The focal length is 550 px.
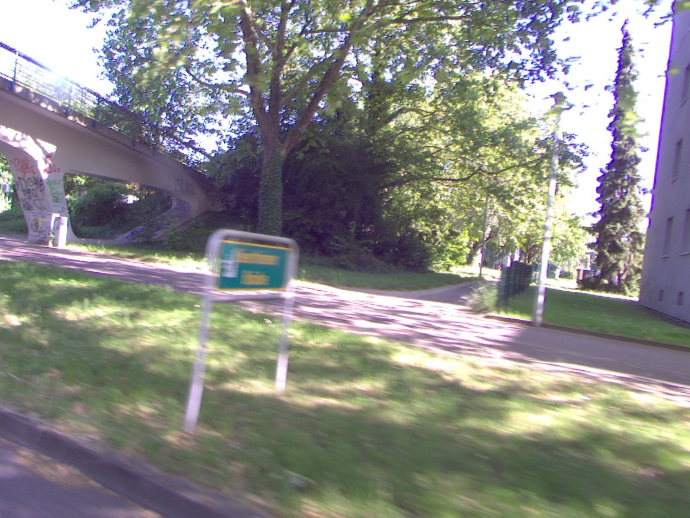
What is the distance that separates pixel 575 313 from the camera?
49.1 ft

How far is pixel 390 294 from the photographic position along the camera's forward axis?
1507 cm

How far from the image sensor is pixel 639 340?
10.8 meters

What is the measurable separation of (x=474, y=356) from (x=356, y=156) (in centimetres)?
1993

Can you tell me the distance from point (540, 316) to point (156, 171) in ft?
59.7

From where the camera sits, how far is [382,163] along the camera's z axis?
2702 cm

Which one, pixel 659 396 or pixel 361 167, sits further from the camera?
pixel 361 167

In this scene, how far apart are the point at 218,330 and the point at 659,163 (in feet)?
81.4

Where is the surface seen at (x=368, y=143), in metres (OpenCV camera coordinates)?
(1.06, -5.31, 26.37)

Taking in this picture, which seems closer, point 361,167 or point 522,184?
point 361,167

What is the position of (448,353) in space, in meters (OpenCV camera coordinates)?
(1.39, 1.24, 7.63)

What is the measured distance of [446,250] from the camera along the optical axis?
113 feet

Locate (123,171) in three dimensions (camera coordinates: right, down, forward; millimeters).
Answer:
(-9169, -3466, 21903)

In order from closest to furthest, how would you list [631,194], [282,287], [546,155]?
1. [282,287]
2. [546,155]
3. [631,194]

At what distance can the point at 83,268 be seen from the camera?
12.1 m

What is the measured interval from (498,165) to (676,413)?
996 inches

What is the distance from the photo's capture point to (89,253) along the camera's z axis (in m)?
16.7

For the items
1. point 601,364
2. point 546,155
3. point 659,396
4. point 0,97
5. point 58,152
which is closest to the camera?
point 659,396

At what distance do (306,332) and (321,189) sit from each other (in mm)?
18004

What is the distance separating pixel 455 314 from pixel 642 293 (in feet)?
58.1

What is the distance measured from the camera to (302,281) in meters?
14.7

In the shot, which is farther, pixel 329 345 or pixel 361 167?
pixel 361 167

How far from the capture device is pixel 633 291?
30.2m
